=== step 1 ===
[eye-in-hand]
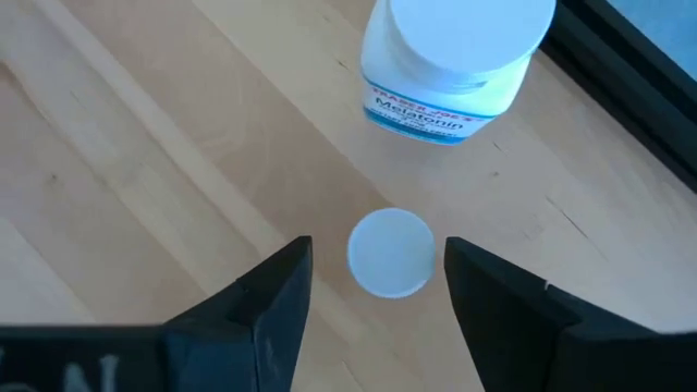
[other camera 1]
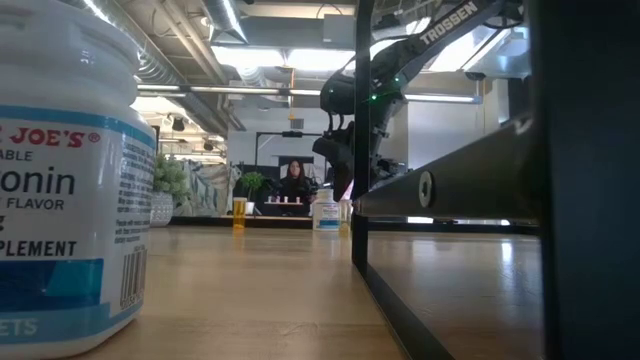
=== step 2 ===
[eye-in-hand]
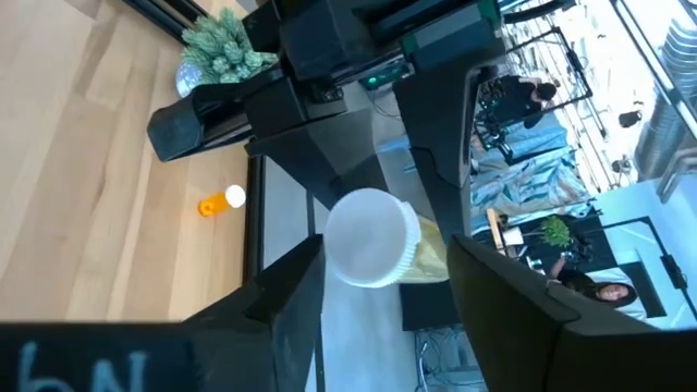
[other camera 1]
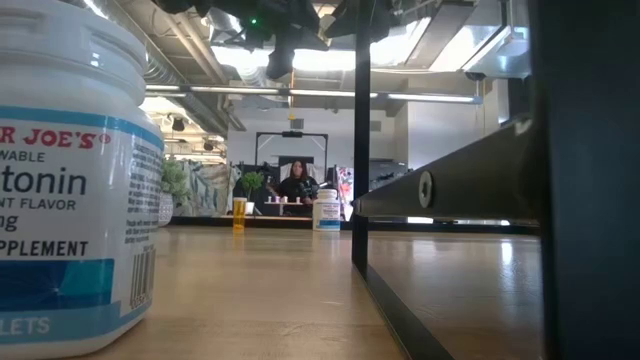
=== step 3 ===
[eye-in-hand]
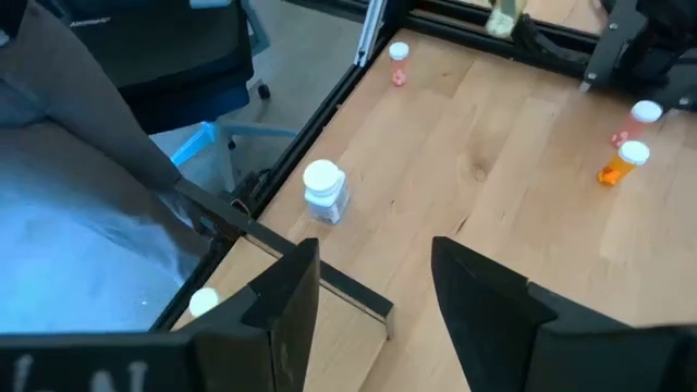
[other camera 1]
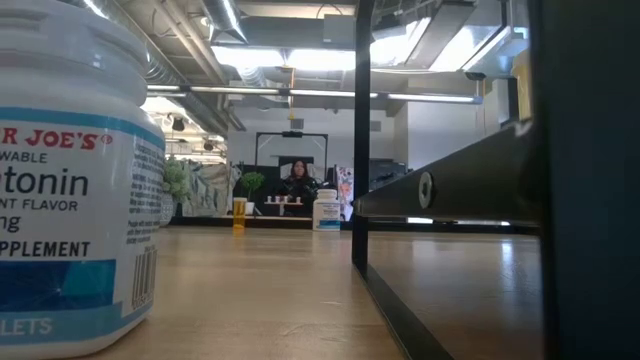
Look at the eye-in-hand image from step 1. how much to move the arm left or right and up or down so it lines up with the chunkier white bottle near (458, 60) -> 0.6 inches right, 2.2 inches up
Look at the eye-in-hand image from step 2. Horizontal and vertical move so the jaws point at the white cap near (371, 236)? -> 0.1 inches left, 0.4 inches up
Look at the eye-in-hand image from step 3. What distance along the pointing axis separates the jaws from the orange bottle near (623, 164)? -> 11.0 inches
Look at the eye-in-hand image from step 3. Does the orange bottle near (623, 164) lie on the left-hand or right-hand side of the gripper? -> right
